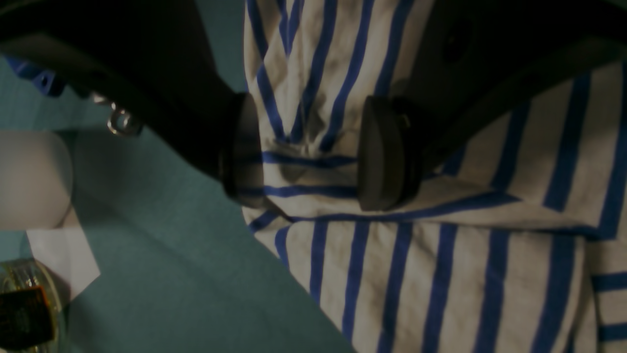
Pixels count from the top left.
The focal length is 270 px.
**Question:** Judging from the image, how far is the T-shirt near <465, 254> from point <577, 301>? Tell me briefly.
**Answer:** ~3.3 cm

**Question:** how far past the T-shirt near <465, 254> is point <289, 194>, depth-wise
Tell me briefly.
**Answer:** Depth difference is 2.6 cm.

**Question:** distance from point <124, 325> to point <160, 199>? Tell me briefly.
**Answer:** Looks like 9.1 cm.

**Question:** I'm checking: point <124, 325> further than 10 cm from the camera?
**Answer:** Yes

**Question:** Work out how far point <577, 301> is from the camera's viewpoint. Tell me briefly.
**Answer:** About 8.1 cm from the camera.

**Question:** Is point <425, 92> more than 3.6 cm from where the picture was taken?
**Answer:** Yes

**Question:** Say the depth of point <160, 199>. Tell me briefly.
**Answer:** Its depth is about 16.4 cm.

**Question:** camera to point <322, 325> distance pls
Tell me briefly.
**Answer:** Roughly 11.9 cm from the viewpoint.

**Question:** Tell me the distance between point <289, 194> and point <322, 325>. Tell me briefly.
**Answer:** Close to 6.0 cm.

